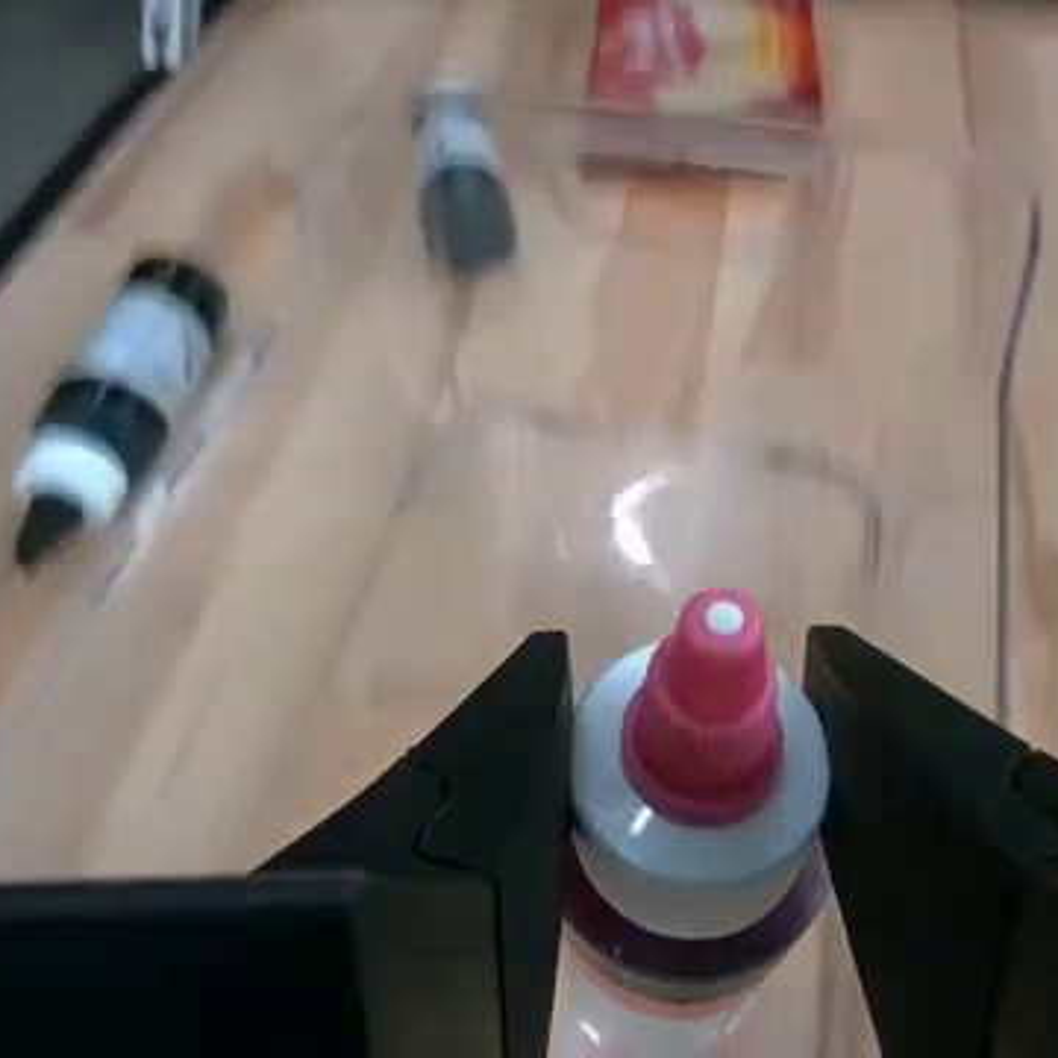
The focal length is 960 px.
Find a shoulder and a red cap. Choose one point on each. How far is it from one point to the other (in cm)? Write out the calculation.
Shoulder: pixel (695, 839), depth ≈ 8.4 cm
Red cap: pixel (709, 653), depth ≈ 7.6 cm
Gap across the image ≈ 1.7 cm
Depth gap = 8.4 - 7.6 = 0.8 cm
Straight-line distance = sqrt(gap across the image^2 + depth gap^2) = sqrt(1.7^2 + 0.8^2) = 1.9 cm
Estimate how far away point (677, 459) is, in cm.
30.2
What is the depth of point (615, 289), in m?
0.354
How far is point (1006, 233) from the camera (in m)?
0.368
